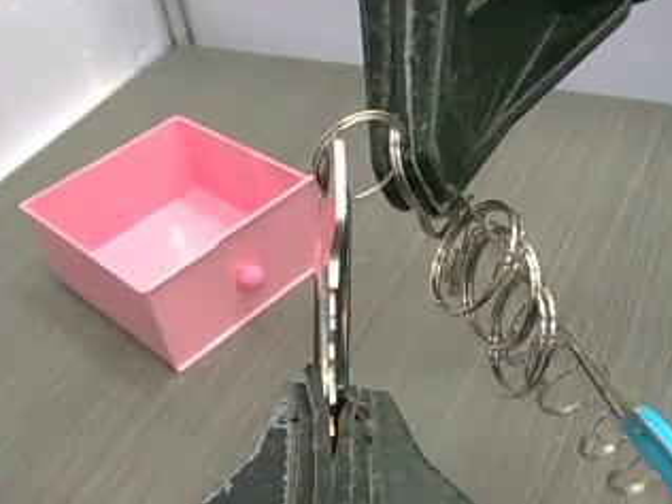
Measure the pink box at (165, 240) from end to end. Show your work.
Real size ≈ 17.0 cm
Opposite edges: (86, 299), (273, 160)
Apparent size = √((273 − 86)² + (299 − 160)²) = 233 px
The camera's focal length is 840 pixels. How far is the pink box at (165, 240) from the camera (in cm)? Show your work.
Depth = focal length × real size / apparent size = 840 × 17.0 / 233 = 61.3 cm
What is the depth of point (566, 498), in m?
0.451
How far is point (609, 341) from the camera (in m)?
0.532
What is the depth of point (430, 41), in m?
0.152
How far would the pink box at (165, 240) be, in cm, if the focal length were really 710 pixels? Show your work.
Depth = focal length × real size / apparent size = 710 × 17.0 / 233 = 51.8 cm
